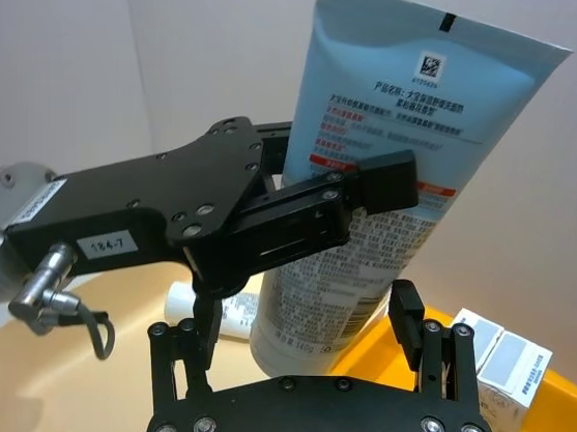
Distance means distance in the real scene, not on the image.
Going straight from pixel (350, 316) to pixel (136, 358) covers 35.1 cm.
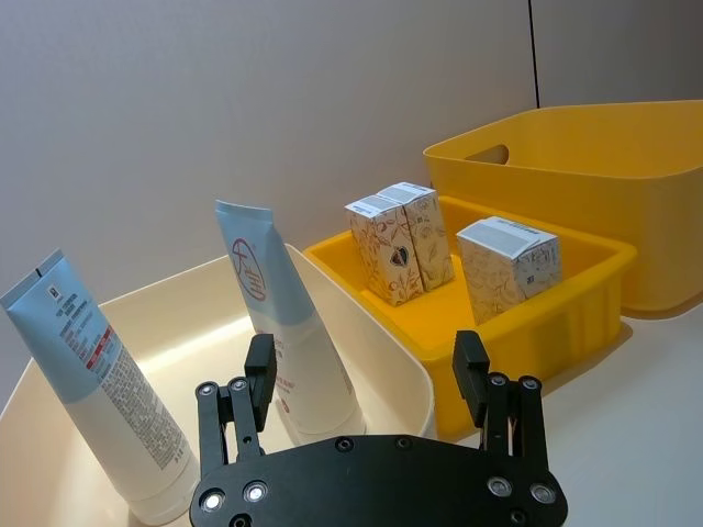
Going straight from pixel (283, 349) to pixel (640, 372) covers 23.9 cm.
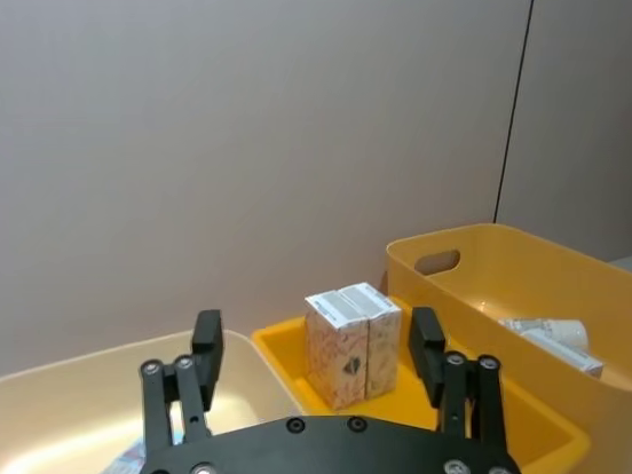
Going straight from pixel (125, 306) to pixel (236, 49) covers 26.4 cm.
